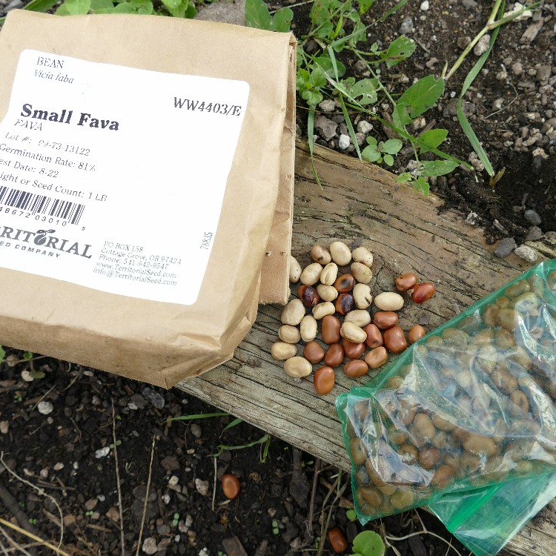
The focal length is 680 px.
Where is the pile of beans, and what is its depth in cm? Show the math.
Location: (343, 316)
Edges: (284, 364), (413, 273)
Span in pixels = √((413 - 284)² + (364 - 273)²) = 158 px
Real span ≈ 6.7 cm
Depth = focal length × real span / span in pixels = 680 × 6.7 / 158 = 28.8 cm
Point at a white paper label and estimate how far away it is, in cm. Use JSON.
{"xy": [102, 178], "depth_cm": 24.1}
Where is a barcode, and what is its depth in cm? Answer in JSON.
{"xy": [36, 204], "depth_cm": 23.8}
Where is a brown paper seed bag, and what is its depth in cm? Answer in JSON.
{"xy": [112, 195], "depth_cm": 23.9}
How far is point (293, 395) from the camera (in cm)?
28.4
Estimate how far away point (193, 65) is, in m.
0.251
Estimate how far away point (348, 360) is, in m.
0.286
